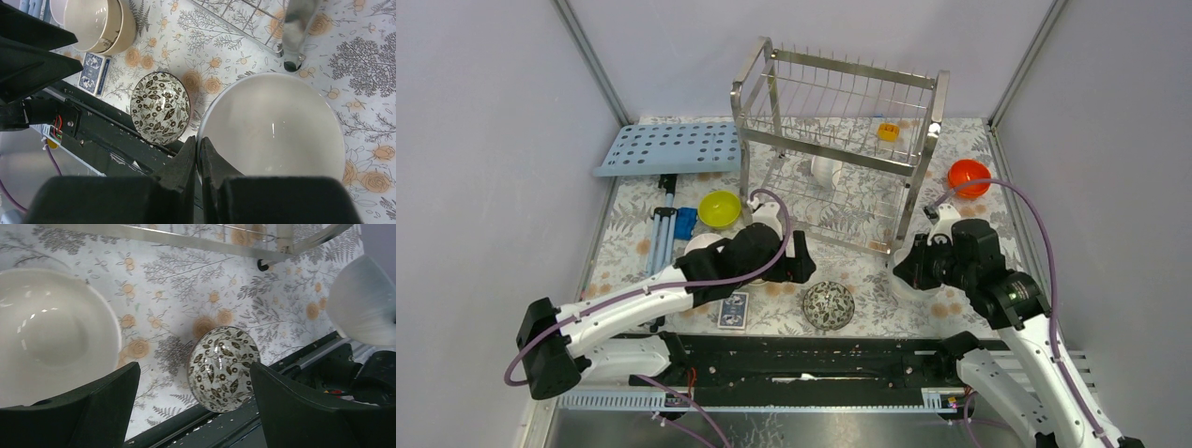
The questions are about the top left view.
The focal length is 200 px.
depth at the white bowl located at column 275, row 126	172 mm
width of the dark patterned bowl located at column 160, row 107	103 mm
range to the dark patterned bowl located at column 160, row 107	373 mm
